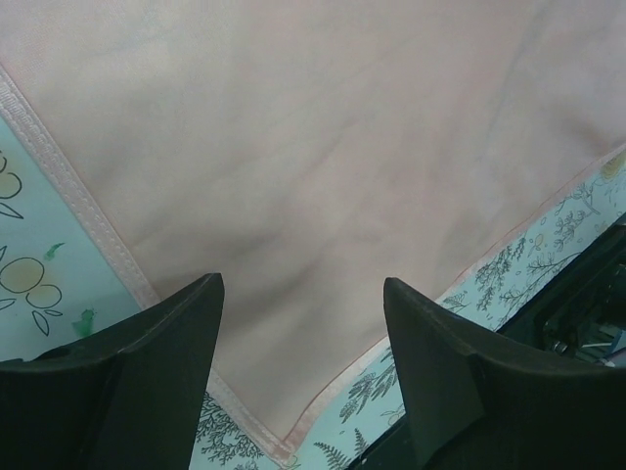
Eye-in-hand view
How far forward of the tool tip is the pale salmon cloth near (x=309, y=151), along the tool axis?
50 mm.
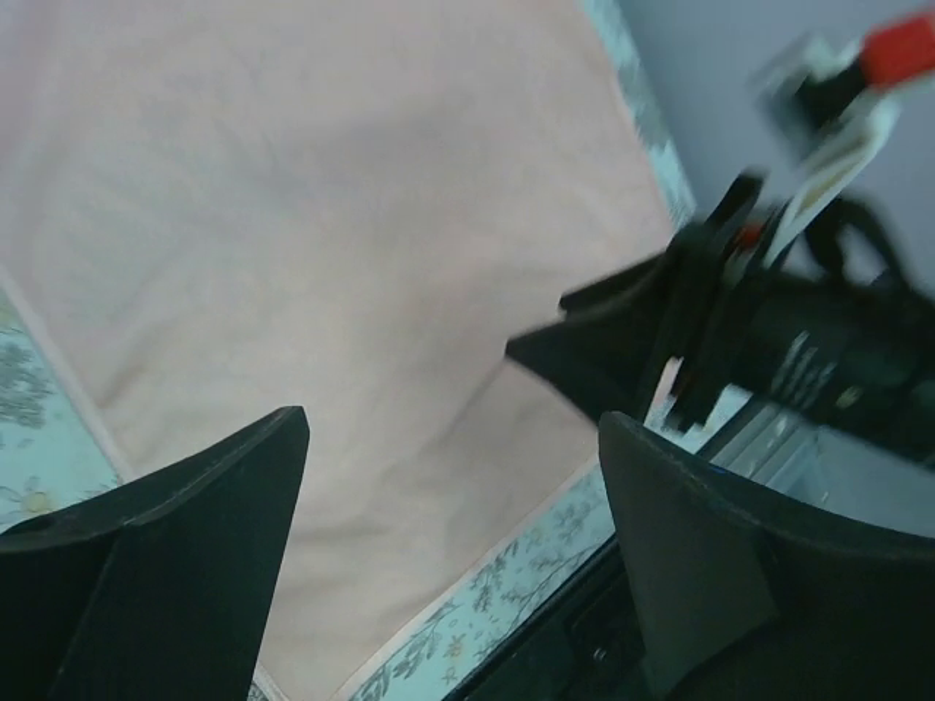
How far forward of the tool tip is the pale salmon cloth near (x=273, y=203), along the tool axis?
206 mm.
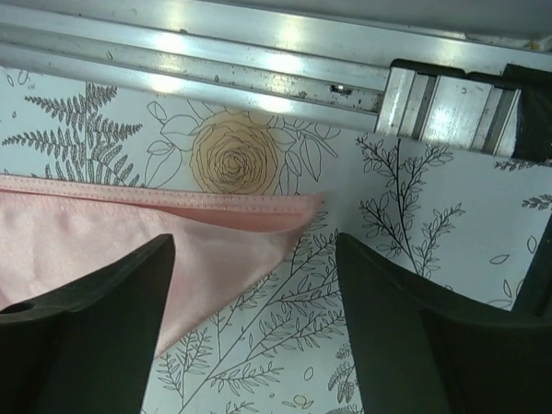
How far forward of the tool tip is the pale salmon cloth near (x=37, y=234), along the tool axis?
24 mm.
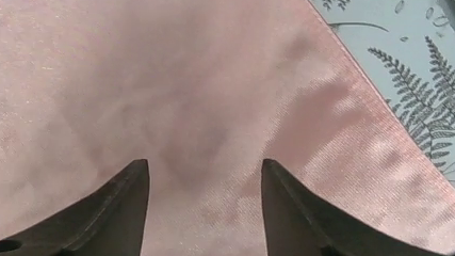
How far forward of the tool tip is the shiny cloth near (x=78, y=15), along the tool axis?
53 mm.
